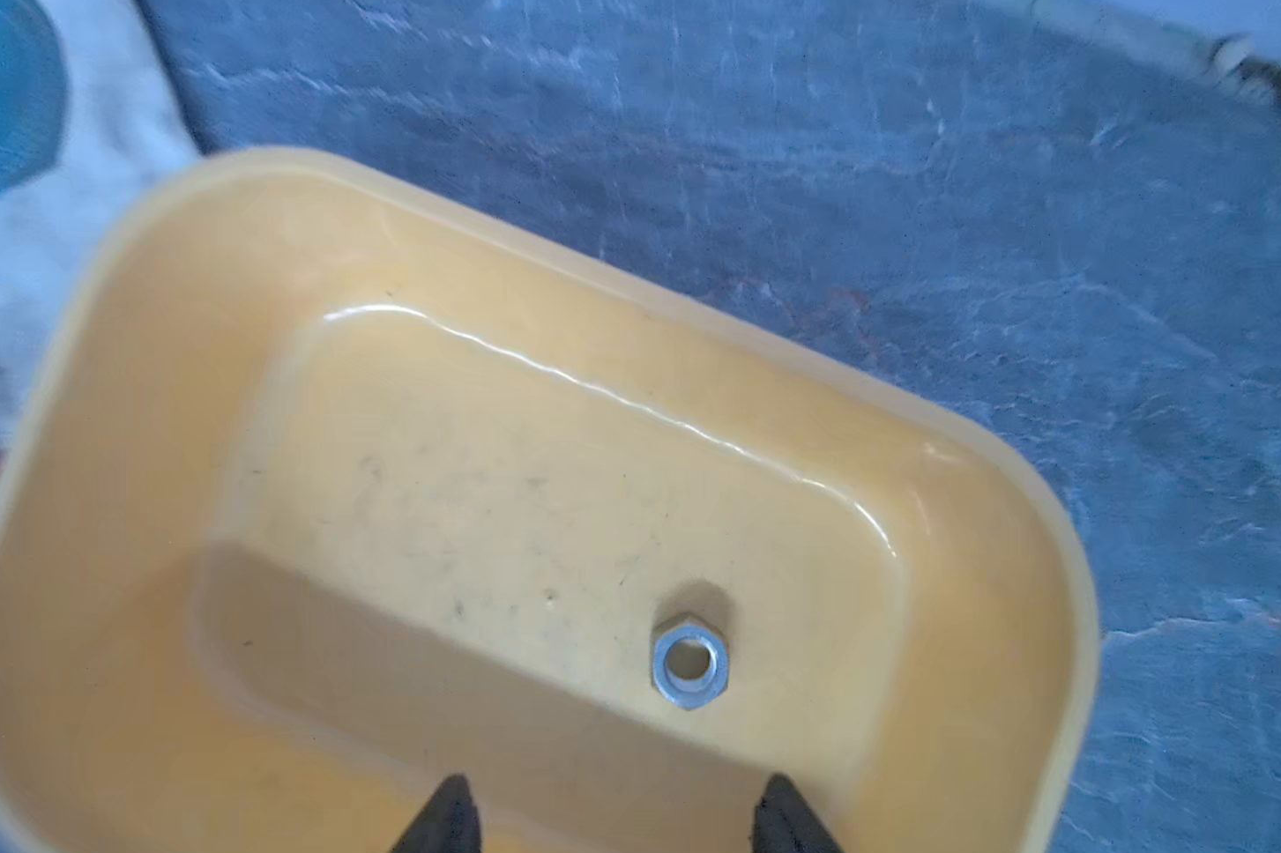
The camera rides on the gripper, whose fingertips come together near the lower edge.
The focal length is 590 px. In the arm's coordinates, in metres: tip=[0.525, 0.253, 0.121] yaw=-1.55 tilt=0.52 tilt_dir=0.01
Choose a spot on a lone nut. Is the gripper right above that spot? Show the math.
Lone nut: pixel (690, 663)
Where the gripper would land: (609, 669)
Offset right in the image ≈ 0.025 m
Offset up in the image ≈ 0.001 m
Image right, in the arm's axes = (cos(yaw), sin(yaw)) = (cos(-1.55), sin(-1.55)) = (0.021, -1.000)
Image up, in the arm's axes = (-sin(yaw), cos(yaw)) = (1.000, 0.021)
Move = offset right × image right + offset up × image up = 0.025 × (0.021, -1.000) + 0.001 × (1.000, 0.021) = (0.002, -0.025) m
Target = tip + move = (0.525, 0.253) + (0.002, -0.025) = (0.527, 0.228) m
Length of the move = √(0.002² + (-0.025)²) = 0.025 m
Lined up (within 0.02 m)? 0.025 ≥ 0.02, so no
